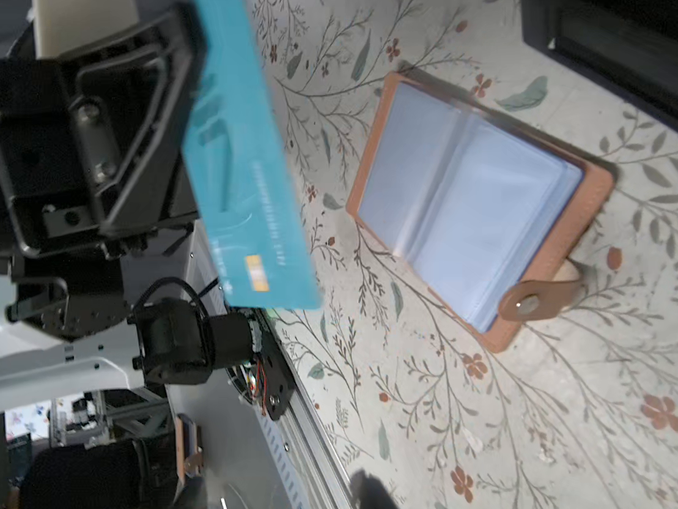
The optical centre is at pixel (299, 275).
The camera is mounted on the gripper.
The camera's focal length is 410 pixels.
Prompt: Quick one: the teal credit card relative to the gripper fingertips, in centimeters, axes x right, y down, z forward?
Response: (-1.2, -8.1, 1.7)

